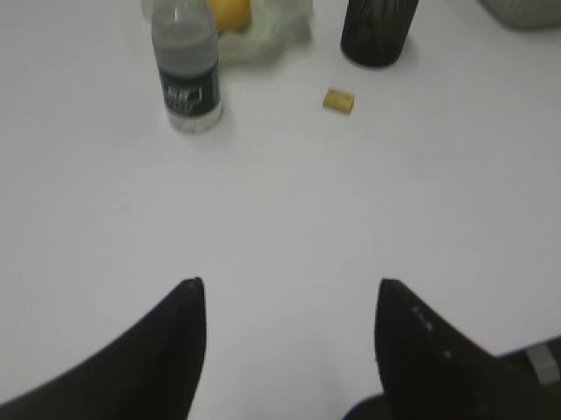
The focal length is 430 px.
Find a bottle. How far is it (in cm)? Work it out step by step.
Location: (184, 24)
Endpoints: (157, 67), (217, 64)
Apparent size = sqrt((217 - 157)^2 + (67 - 64)^2) = 60 px
Physical size: about 5.5 cm
Distance from the camera = focal length * physical size / apparent size = 430 * 5.5 / 60 = 39.4 cm
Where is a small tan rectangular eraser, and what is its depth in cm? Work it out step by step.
Location: (337, 100)
Endpoints: (325, 96), (352, 104)
Apparent size = sqrt((352 - 325)^2 + (104 - 96)^2) = 28 px
Physical size: about 3.2 cm
Distance from the camera = focal length * physical size / apparent size = 430 * 3.2 / 28 = 49.1 cm
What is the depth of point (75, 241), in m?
0.382
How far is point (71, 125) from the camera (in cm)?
45.6
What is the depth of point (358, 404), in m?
0.323
